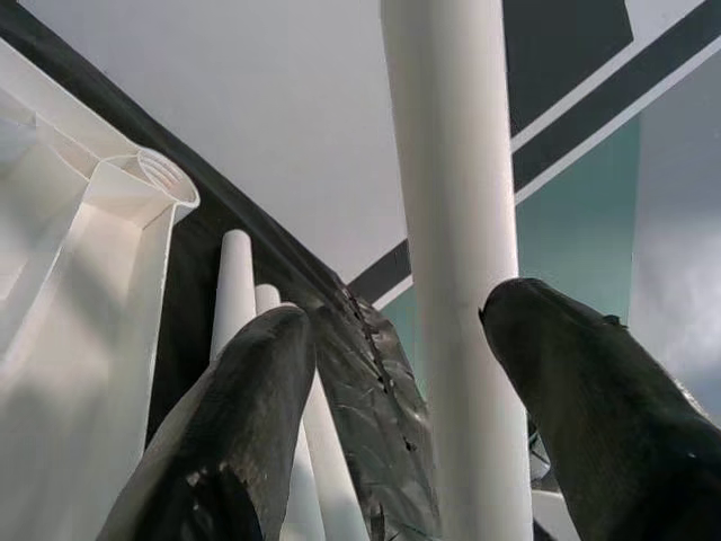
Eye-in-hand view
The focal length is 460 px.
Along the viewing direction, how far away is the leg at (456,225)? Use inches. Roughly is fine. 4 in
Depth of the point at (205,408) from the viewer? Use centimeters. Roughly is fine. 6 cm
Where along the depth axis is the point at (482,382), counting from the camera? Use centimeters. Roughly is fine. 11 cm
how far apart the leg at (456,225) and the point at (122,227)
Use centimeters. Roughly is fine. 28 cm
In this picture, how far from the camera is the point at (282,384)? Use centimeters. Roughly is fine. 8 cm
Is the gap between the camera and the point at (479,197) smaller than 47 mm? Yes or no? No
